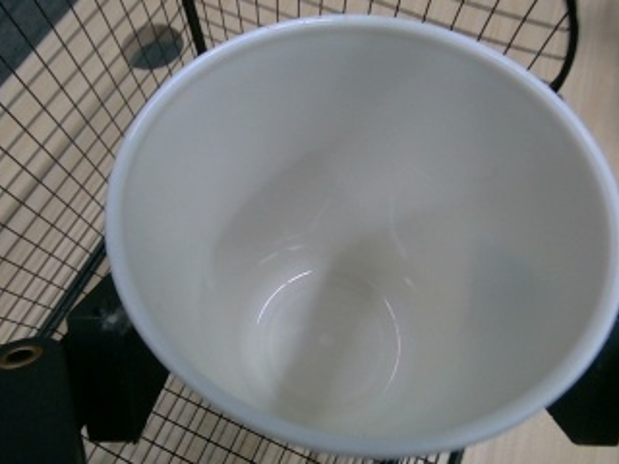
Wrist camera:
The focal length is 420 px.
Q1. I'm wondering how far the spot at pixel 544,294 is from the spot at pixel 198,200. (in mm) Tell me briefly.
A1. Around 55 mm.

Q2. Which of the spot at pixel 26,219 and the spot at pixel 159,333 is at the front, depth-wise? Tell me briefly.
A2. the spot at pixel 159,333

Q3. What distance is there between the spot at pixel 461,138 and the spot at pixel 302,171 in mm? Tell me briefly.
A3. roughly 32 mm

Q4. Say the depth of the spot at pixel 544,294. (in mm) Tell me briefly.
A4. 58 mm or so.

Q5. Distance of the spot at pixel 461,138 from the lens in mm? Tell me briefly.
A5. 70 mm or so.

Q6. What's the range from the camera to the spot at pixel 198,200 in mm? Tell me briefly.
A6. 72 mm or so.

